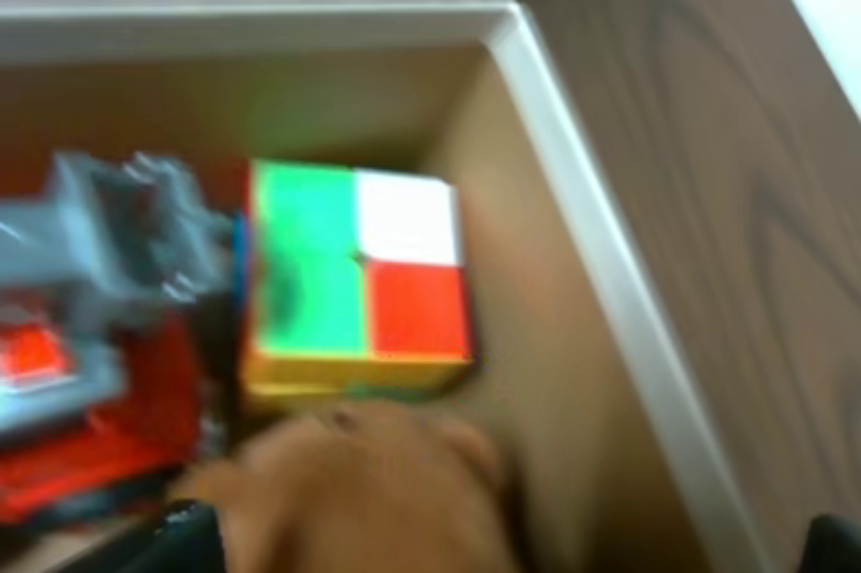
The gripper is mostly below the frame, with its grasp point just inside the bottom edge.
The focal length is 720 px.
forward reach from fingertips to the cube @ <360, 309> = 79 mm
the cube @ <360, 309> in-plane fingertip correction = left by 34 mm and up by 1 mm
